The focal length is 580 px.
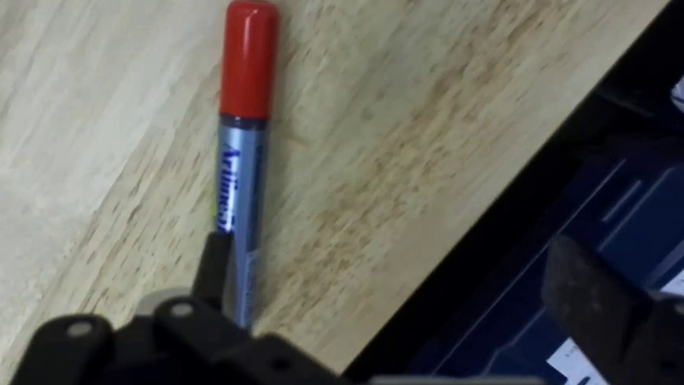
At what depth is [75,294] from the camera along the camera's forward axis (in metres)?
0.220

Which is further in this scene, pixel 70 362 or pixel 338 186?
pixel 338 186

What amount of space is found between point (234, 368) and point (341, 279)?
5.70 inches

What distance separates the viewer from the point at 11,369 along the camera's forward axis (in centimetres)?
22.9

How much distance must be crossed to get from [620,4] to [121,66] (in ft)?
0.564

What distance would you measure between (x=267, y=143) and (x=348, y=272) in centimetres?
6.8

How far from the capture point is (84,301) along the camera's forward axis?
8.72 inches

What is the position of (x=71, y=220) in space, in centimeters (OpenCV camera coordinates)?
(-10.1, 1.0, 20.8)

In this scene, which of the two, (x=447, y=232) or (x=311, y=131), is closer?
(x=311, y=131)

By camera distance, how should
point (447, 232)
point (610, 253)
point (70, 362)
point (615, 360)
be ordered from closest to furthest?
point (70, 362)
point (615, 360)
point (447, 232)
point (610, 253)

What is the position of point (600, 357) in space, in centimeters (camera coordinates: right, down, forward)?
(5.9, 3.8, 13.9)

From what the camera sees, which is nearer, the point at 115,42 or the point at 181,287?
the point at 115,42

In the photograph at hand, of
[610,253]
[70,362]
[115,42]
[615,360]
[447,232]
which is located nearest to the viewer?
[70,362]

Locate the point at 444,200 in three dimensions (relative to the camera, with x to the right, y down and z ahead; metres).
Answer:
(0.039, 0.003, 0.226)

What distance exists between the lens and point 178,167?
8.11 inches

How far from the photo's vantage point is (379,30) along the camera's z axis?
198 mm

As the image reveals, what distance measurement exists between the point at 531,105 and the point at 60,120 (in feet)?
0.552

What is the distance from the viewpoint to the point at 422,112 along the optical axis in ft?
0.693

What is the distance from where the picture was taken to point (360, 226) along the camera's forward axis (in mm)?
226

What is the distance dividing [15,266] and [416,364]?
17.98 inches

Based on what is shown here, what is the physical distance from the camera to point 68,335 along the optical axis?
10.0 centimetres

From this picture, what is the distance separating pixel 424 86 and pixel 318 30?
0.043 m

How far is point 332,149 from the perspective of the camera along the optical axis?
8.34 inches
